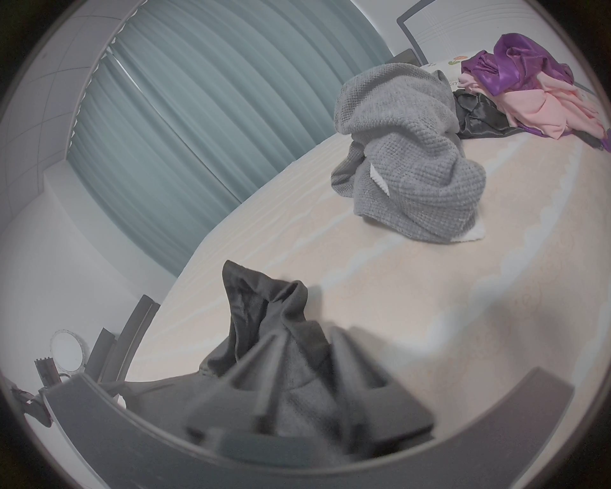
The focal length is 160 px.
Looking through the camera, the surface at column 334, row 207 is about 22 cm away.
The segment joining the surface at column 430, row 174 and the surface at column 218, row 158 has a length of 147 cm.
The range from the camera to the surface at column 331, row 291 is 13 cm.
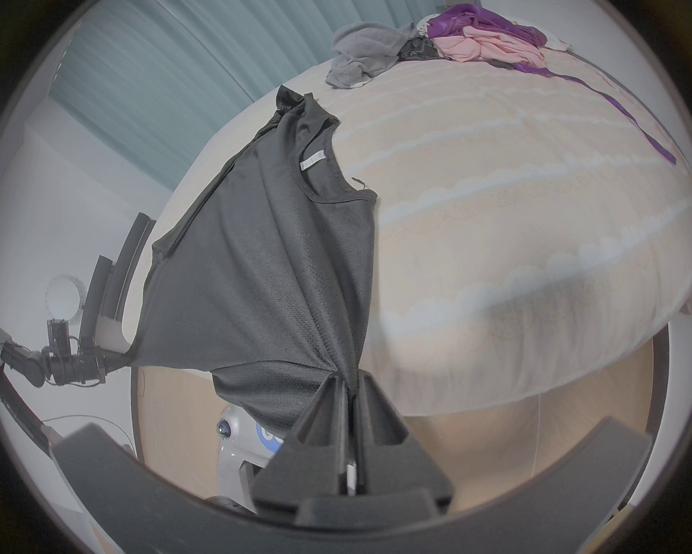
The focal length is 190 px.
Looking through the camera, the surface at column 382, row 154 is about 16 cm away.
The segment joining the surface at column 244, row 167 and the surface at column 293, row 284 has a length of 27 cm.
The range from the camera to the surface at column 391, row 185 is 14 cm.
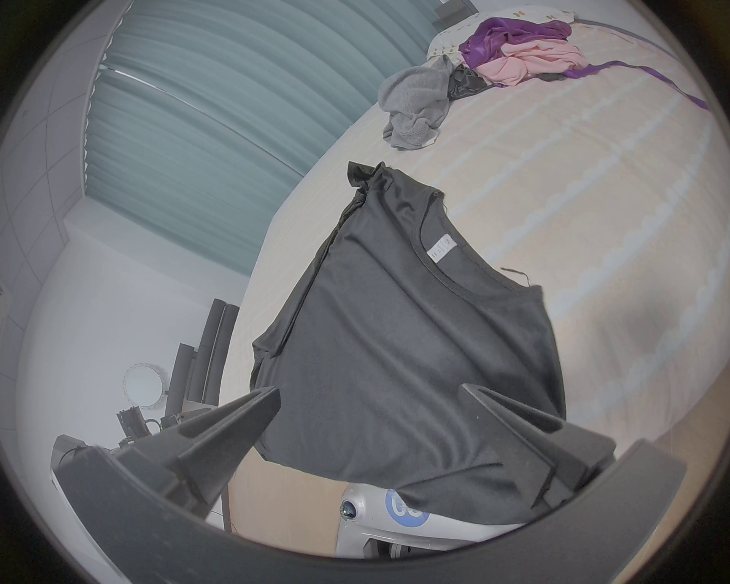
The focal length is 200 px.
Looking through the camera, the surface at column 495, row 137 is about 20 cm away.
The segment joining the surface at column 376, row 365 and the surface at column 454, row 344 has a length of 9 cm.
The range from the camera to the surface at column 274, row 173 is 141 cm.
